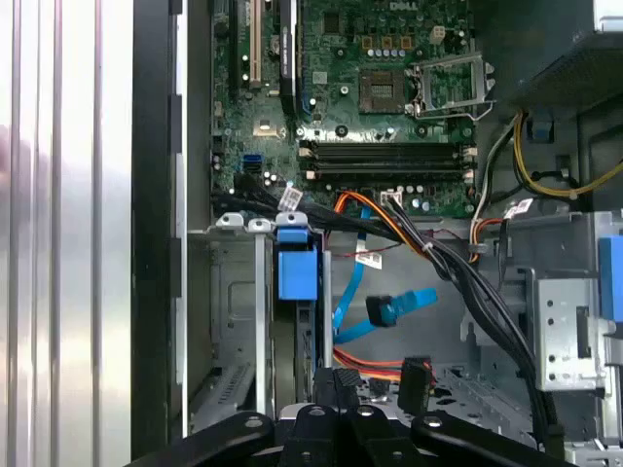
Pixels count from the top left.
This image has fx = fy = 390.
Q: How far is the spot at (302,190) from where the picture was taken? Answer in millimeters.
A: Approximately 354 mm.
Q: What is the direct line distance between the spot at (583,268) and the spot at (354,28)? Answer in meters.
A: Estimated: 0.285 m.
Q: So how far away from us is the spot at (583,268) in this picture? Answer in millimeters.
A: 212 mm or so.
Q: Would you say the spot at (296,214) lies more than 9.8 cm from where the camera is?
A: Yes
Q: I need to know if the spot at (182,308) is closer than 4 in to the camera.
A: No
